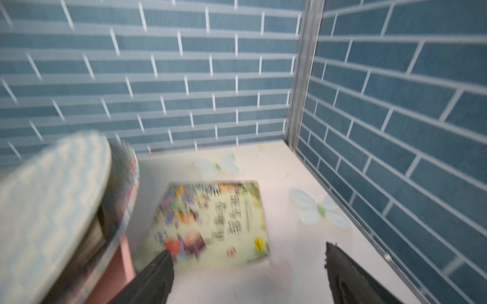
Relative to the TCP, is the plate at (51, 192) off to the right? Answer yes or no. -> no
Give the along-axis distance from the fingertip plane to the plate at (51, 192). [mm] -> 88
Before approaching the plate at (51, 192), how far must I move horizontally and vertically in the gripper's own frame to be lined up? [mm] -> 217 to the left, 28 down
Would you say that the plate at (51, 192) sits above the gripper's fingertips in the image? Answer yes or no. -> yes
